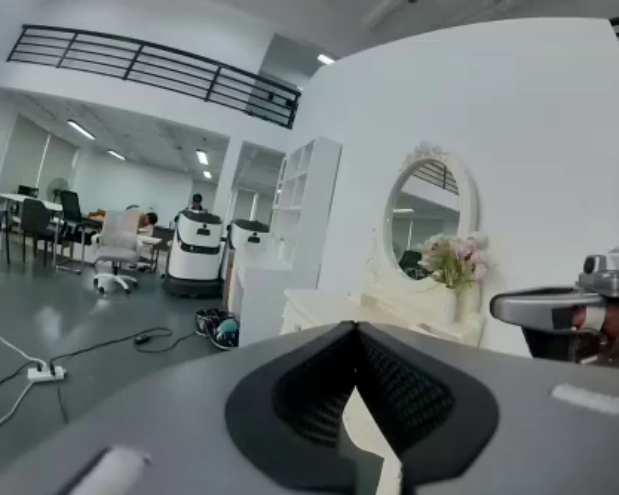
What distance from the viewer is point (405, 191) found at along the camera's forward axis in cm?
106.2

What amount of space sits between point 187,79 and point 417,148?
12.710 feet

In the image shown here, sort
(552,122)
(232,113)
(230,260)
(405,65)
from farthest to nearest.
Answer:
1. (232,113)
2. (230,260)
3. (405,65)
4. (552,122)

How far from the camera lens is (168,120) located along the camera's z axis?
285.0 centimetres

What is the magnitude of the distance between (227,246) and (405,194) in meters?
2.437

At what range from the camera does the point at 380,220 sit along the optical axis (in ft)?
3.791

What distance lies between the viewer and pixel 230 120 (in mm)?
3168

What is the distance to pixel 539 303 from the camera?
135 millimetres

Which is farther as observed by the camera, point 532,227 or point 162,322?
point 162,322

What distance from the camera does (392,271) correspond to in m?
1.055

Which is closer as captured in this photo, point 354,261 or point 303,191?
point 354,261

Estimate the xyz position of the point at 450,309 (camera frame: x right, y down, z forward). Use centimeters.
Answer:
(46.4, 22.2, 65.8)

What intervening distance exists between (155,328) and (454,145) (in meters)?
2.512

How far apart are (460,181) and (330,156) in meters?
1.237

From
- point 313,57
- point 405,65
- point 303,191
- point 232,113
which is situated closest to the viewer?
point 405,65

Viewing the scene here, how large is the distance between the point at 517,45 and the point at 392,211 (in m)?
1.032

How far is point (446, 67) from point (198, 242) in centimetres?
283.0

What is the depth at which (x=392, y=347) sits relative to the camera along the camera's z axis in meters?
0.077

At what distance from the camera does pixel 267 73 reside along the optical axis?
12.159 ft

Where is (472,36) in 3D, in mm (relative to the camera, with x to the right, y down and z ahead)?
(804, -1096, 655)

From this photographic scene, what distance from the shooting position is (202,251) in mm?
2653

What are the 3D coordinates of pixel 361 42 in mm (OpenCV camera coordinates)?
(925, -4357, 3512)

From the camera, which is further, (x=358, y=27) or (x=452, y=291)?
(x=358, y=27)
